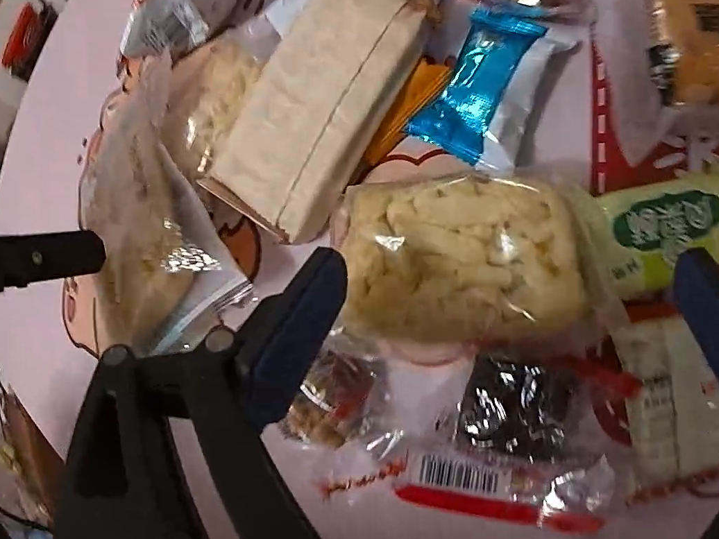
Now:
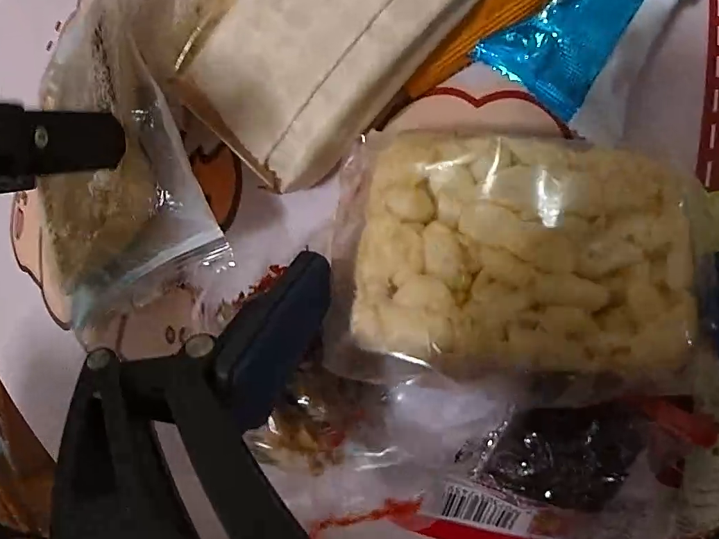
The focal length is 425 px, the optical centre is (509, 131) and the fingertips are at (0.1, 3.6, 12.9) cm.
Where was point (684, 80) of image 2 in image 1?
[570, 115]
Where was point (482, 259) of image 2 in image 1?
[424, 261]
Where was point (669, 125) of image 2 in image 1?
[559, 153]
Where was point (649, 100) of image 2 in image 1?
[539, 137]
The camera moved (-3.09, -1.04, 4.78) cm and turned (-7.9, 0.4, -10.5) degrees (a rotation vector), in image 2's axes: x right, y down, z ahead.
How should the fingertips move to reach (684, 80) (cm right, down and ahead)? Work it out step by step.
Match in image 1: (570, 115)
Lens distortion: too large to triangulate
Depth by eye ≈ 13.9 cm
Right of the camera ≈ 6.1 cm
Down from the camera ≈ -1.8 cm
From the fingertips = (right, down, depth) − fingertips = (6.1, -1.8, 13.9) − (0.1, 3.6, 12.9) = (6.0, -5.4, 1.0) cm
Would closing now pinch that exact spot? no
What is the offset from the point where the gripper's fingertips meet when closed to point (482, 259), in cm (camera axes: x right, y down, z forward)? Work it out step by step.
Match in image 1: (424, 261)
Lens distortion: too large to triangulate
Depth by eye ≈ 9.2 cm
Right of the camera = (x − centre x) × depth ÷ focal length = (482 − 509) × 9.2 ÷ 425 = -0.6 cm
Down from the camera = (y − centre y) × depth ÷ focal length = (259 − 131) × 9.2 ÷ 425 = 2.8 cm
From the fingertips = (right, down, depth) − fingertips = (-0.6, 2.8, 9.2) − (0.1, 3.6, 12.9) = (-0.7, -0.8, -3.7) cm
Would closing now pinch that exact spot? maybe
